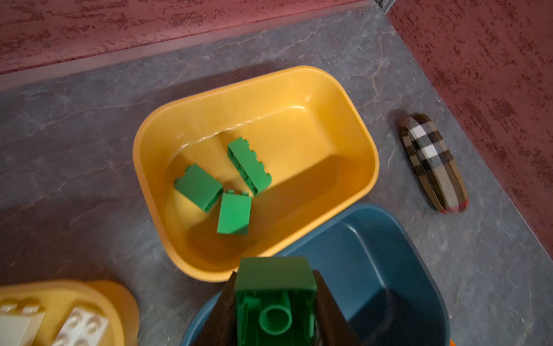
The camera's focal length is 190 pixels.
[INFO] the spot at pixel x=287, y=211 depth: 0.251 meters
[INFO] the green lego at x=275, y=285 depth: 0.075 meters
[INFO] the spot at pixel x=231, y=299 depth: 0.075 meters
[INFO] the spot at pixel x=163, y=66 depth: 0.268 meters
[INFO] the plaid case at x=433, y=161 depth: 0.294 meters
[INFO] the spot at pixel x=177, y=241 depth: 0.170 meters
